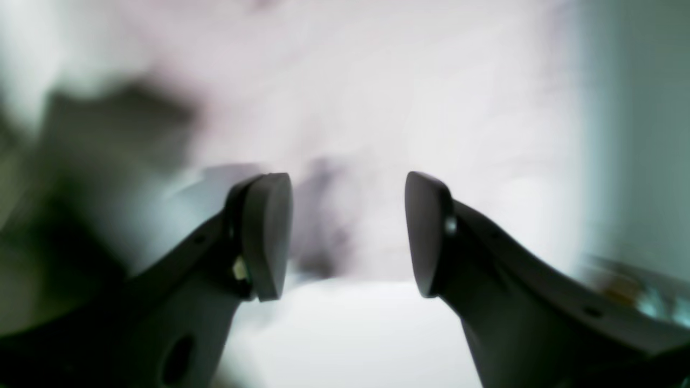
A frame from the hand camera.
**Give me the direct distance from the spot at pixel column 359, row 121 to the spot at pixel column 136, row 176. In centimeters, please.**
9.8 centimeters

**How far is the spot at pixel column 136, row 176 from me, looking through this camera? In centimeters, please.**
10.6 centimeters

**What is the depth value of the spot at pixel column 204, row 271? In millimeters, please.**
69 millimeters

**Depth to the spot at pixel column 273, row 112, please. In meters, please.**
0.123 meters

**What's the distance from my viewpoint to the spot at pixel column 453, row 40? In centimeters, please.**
17.3 centimeters

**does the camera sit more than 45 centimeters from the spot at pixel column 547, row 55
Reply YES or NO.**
NO

